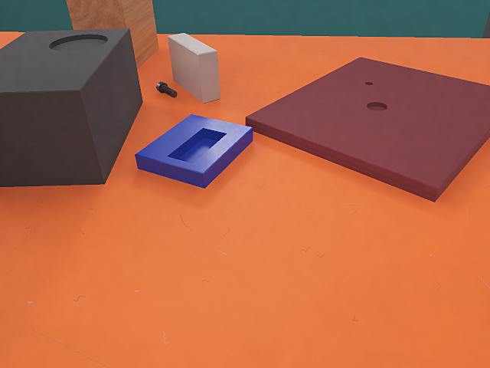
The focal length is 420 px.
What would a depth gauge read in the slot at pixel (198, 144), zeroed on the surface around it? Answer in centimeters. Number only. 0.8
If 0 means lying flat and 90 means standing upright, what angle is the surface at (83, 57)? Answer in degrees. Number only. 0
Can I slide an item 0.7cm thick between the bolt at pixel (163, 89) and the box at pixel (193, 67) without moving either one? yes
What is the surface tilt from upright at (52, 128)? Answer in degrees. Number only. 0
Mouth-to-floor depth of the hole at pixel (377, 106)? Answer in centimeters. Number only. 0.4
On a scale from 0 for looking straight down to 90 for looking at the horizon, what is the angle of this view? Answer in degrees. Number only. 55
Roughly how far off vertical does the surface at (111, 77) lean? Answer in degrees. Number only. 0
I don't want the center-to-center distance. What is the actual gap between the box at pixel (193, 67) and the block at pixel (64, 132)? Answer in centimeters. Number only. 4.0
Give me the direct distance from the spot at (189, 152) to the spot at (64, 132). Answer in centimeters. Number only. 7.8
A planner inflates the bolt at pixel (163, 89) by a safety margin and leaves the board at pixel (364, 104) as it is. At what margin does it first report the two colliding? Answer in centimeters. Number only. 8.1
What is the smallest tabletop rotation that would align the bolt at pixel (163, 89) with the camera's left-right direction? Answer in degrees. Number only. 52
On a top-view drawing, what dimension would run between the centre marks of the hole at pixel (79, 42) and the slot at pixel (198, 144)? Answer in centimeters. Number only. 10.4
